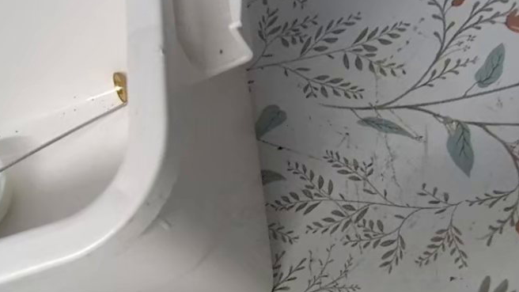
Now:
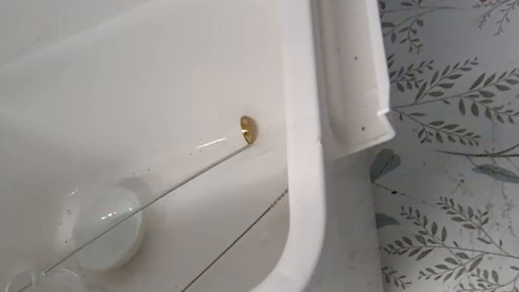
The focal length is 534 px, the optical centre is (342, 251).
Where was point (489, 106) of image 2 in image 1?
[372, 60]
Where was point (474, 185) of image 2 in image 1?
[359, 138]
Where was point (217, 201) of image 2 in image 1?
[93, 164]
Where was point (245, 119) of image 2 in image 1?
[117, 75]
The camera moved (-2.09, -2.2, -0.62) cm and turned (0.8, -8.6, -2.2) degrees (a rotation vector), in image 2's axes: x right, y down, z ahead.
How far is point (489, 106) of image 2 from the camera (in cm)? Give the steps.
Match in image 1: (372, 60)
Lens distortion: small, but non-square pixels can throw off triangulation
Depth by eye ≈ 35.5 cm
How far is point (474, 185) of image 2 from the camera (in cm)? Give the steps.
Match in image 1: (359, 138)
Lens distortion: small, but non-square pixels can throw off triangulation
Depth by eye ≈ 34.0 cm
